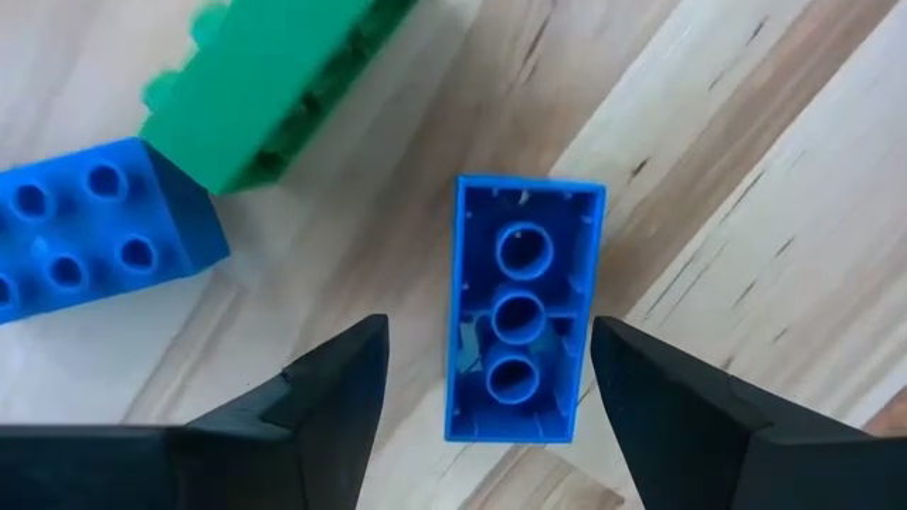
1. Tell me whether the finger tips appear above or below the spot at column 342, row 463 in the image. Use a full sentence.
In the image, the finger tips are above the spot at column 342, row 463.
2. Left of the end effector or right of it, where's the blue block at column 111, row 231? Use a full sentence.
Relative to the gripper, the blue block at column 111, row 231 is on the left.
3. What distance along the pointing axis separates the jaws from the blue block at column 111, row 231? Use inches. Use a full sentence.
Along where the gripper points, the separation between its tips and the blue block at column 111, row 231 is 0.2 in.
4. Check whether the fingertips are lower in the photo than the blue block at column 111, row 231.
Yes.
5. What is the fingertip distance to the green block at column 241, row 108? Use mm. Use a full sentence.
The distance from the fingertips to the green block at column 241, row 108 is 74 mm.
